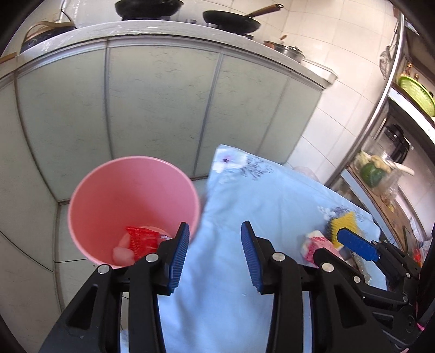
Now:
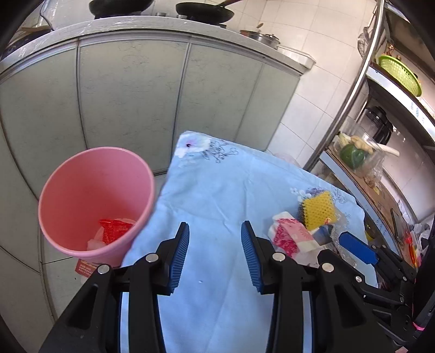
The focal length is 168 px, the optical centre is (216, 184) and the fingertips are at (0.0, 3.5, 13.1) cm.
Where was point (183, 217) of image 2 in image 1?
[227, 234]
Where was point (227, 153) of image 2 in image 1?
[263, 170]
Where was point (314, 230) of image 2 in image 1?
[339, 247]
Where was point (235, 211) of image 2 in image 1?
[272, 228]
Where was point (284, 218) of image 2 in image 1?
[316, 236]
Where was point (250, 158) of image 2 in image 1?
[283, 176]
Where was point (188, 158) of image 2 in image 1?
[228, 175]
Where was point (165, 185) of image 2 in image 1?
[209, 201]
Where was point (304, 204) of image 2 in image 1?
[332, 223]
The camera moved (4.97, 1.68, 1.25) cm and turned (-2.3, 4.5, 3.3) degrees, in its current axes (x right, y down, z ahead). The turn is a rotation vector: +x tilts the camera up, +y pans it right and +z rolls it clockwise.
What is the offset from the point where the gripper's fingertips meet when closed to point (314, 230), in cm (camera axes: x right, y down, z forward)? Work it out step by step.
Match in image 1: (339, 247)
Lens distortion: too large to triangulate
Depth ≈ 24.9 cm
Right of the camera ≈ 17.0 cm
Down from the camera ≈ 8.0 cm
Offset = (right, down, depth) - fingertips = (17.0, 8.0, 24.9) - (0.0, 3.5, 13.1) = (17.0, 4.5, 11.8) cm
If I closed now, would that point be between the fingertips? no
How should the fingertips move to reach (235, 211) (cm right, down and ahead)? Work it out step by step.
Match in image 1: (272, 228)
Lens distortion: too large to triangulate
Depth ≈ 27.3 cm
Right of the camera = (x - centre x) × depth / focal length = (235 - 216) × 27.3 / 168 = 3.1 cm
Down from the camera = (y - centre y) × depth / focal length = (211 - 184) × 27.3 / 168 = 4.4 cm
Offset = (right, down, depth) - fingertips = (3.1, 4.4, 27.3) - (0.0, 3.5, 13.1) = (3.1, 0.9, 14.2) cm
If I closed now, would that point be between the fingertips? no
